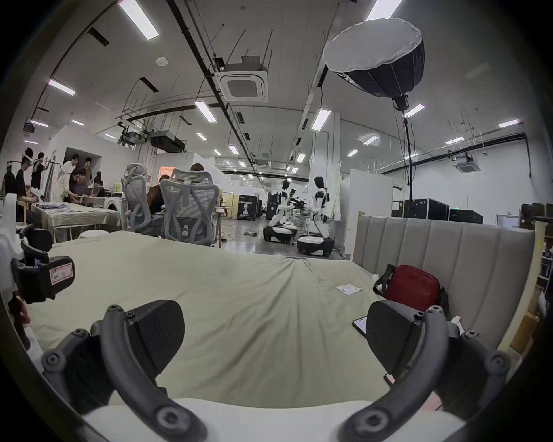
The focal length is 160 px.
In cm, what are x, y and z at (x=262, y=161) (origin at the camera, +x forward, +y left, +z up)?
(759.6, 66.6, 287.8)

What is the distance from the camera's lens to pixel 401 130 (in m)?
4.753

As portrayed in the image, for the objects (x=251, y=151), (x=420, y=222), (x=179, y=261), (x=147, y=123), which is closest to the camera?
(x=420, y=222)

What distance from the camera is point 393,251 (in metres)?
0.677

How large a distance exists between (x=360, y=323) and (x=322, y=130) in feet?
21.663

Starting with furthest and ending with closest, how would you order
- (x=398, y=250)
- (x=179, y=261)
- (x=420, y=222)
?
(x=179, y=261), (x=398, y=250), (x=420, y=222)

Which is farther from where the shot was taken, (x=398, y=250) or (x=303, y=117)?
(x=303, y=117)

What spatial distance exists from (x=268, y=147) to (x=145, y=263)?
7.812 meters

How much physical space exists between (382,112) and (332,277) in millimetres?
6492

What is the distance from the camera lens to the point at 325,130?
5558mm

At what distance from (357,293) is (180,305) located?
660 millimetres

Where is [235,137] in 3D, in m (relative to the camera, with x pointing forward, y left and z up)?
(6.590, 1.854, 3.757)

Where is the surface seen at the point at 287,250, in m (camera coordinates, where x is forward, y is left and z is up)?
(3.250, -0.221, -0.587)

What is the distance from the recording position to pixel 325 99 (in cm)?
453.0

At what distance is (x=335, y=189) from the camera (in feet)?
12.600

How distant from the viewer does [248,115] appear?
5808mm

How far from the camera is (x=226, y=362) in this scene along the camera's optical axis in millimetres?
240

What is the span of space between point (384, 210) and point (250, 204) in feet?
18.050

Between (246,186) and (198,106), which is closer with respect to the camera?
(198,106)

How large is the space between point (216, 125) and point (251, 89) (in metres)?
3.975

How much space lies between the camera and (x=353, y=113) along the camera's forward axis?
491.7 centimetres

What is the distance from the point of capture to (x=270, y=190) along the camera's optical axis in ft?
24.283

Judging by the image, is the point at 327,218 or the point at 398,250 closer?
the point at 398,250
